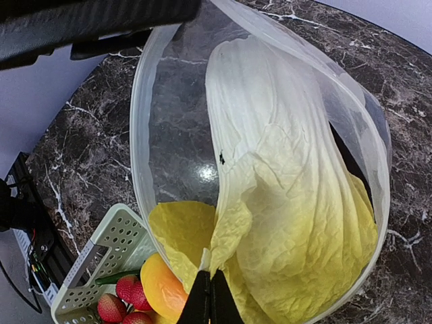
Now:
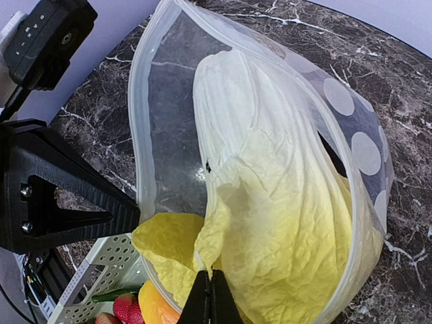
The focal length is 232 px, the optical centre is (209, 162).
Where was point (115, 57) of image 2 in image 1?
[119, 53]
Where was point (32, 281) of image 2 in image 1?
[36, 270]
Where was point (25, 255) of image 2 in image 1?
[30, 244]
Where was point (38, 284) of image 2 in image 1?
[43, 272]
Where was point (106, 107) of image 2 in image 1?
[110, 100]
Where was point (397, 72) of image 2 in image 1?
[390, 63]
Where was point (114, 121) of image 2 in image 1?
[118, 113]
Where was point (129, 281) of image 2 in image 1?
[132, 264]
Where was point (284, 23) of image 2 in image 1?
[280, 18]
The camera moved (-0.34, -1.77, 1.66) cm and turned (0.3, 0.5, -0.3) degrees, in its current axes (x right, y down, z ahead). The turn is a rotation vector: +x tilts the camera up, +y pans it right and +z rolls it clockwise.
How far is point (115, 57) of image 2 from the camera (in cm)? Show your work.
Same point in image 1: (119, 53)
Lens distortion: too large to triangulate
Estimated depth ≈ 47.1 cm
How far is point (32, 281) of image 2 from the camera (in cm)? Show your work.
Same point in image 1: (36, 270)
Lens distortion: too large to triangulate
Estimated depth ≈ 32.0 cm
